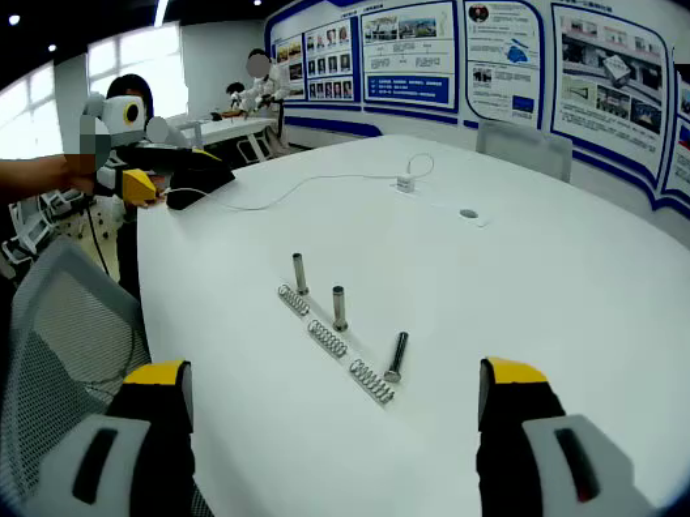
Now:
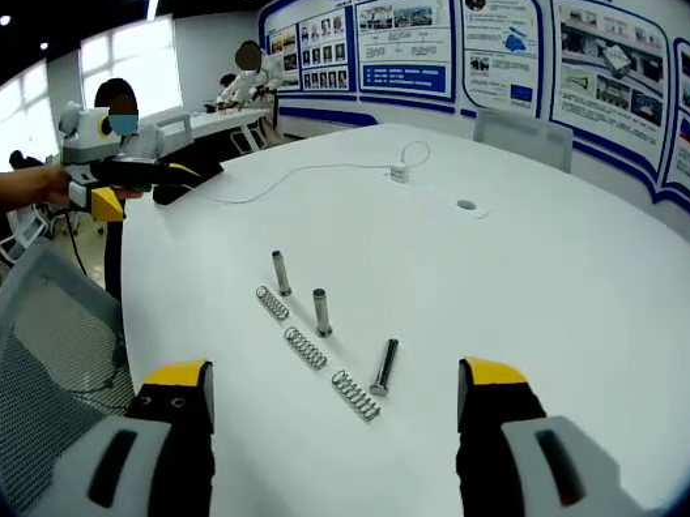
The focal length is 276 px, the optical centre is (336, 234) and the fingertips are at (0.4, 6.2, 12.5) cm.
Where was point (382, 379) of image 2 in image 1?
[394, 367]
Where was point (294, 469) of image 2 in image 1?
[315, 449]
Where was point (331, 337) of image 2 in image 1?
[347, 331]
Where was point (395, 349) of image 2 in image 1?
[405, 341]
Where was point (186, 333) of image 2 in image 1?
[208, 329]
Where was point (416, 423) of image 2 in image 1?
[428, 406]
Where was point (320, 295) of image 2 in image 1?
[339, 292]
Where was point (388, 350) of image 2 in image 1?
[399, 342]
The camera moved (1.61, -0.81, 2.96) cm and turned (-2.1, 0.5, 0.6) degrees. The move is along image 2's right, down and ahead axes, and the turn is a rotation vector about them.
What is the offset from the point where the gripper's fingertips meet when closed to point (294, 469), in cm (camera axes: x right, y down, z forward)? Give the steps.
Match in image 1: (315, 449)
Lens distortion: too large to triangulate
Estimated depth ≈ 15.3 cm
Right of the camera ≈ -3.2 cm
Down from the camera ≈ 18.0 cm
Offset = (right, down, depth) - fingertips = (-3.2, 18.0, 15.3) - (0.4, 6.2, 12.5) = (-3.6, 11.8, 2.8) cm
Between the fingers? no
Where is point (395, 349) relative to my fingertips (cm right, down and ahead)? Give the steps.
Match in image 1: (405, 341)
Lens distortion: small
With the camera's turn undone = (405, 341) rotated by (2.1, -0.5, -0.6) degrees = (403, 329)
Shift in y = 329 - 349 = -20 px
Pixels from centre = 329 - 234 = 95 px
Depth = (focal length × move down - pixels from centre × move ahead) / shift = (276 × (-0.81) - 95 × 2.96) / (-20) = (-223.56 - 281.2) / (-20) = -504.76 / (-20) = 25.2 cm
Right of the camera ≈ 5.8 cm
Down from the camera ≈ 11.3 cm
Offset = (right, down, depth) - fingertips = (5.8, 11.3, 25.2) - (0.4, 6.2, 12.5) = (5.4, 5.1, 12.7) cm
Between the fingers? no
